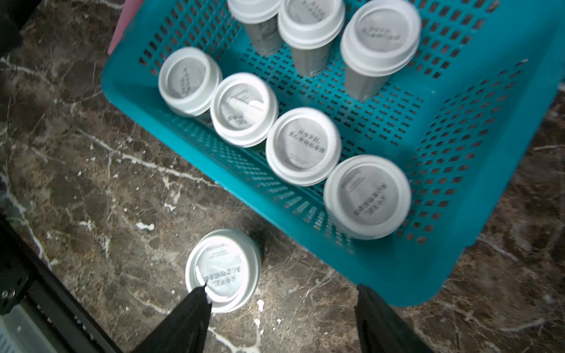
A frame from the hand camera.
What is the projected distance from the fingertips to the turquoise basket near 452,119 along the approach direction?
roughly 0.146 m
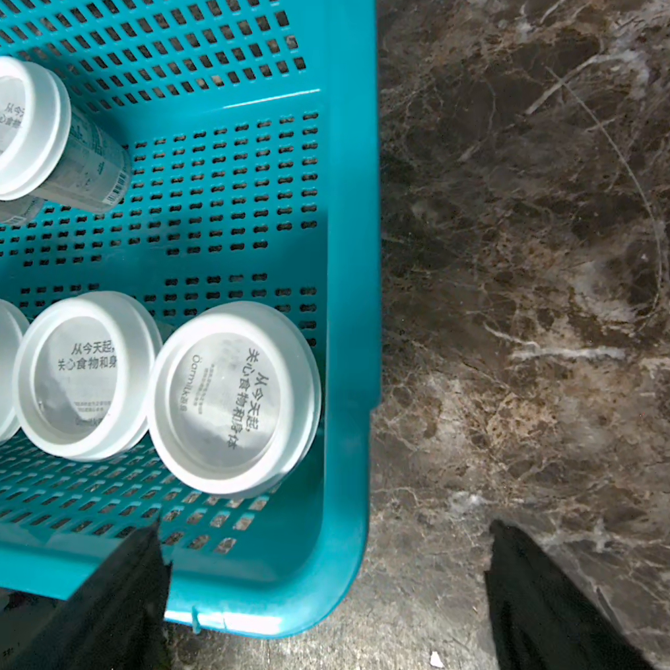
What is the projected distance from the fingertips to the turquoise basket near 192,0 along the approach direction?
roughly 0.199 m
